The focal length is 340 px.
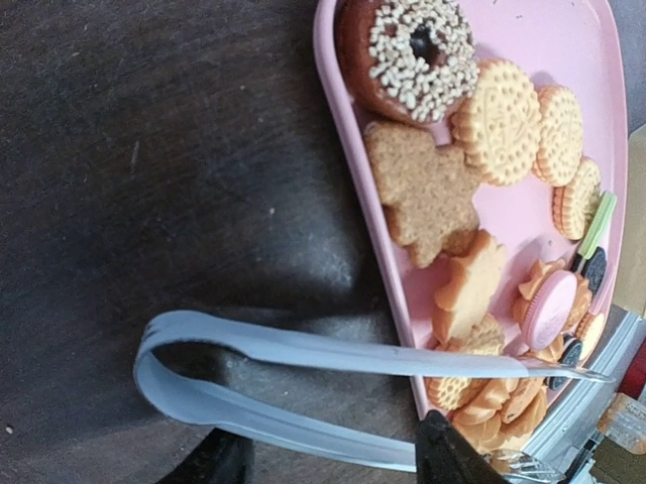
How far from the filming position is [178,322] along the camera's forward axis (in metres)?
0.08

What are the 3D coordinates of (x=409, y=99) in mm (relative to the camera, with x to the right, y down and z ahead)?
(20, -39, 79)

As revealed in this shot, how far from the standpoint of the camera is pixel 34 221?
62 millimetres

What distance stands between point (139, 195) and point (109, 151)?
0.044 feet

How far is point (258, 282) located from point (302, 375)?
40 millimetres

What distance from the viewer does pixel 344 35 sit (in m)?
0.07

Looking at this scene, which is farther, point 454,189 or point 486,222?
point 486,222

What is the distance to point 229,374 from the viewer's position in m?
0.10

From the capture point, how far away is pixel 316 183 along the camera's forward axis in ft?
0.31

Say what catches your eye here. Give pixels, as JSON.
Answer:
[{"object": "sprinkled ring", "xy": [409, 55]}]

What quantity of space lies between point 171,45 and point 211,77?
0.53 inches

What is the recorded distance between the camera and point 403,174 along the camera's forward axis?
0.09 m

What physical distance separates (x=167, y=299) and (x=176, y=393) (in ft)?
0.09

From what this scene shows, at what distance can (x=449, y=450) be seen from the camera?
0.07 m

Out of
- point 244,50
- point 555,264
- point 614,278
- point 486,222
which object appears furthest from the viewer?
point 614,278

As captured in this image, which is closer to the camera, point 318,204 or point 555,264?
point 318,204

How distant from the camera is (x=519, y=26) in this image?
0.11m

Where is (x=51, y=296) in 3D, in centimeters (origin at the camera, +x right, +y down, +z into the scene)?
(-7.4, 1.2, 6.9)
